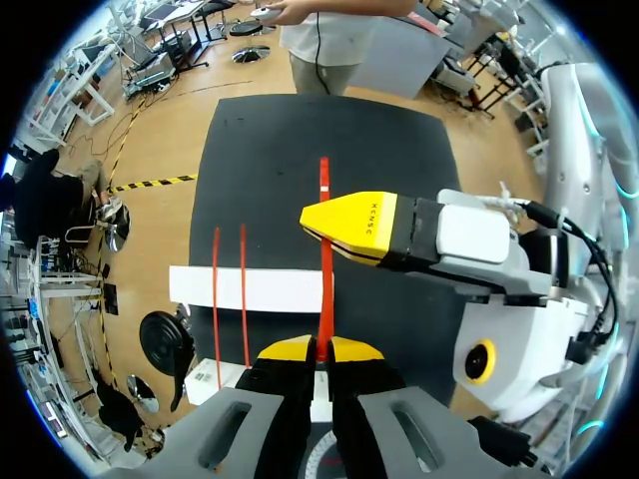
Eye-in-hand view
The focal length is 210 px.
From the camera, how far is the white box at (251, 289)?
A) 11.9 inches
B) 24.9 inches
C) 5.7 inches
A

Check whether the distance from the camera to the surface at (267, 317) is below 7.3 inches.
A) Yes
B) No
B

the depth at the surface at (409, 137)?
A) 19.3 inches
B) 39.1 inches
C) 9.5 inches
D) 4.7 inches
A

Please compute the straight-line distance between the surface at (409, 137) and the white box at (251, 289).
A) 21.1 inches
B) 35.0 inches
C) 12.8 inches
A

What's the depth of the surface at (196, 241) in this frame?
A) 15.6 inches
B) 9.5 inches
A

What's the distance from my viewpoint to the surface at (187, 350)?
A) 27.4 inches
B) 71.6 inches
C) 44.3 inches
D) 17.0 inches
A

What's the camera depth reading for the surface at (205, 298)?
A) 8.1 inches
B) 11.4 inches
B

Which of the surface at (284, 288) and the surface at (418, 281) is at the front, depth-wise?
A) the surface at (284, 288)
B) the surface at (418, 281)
A

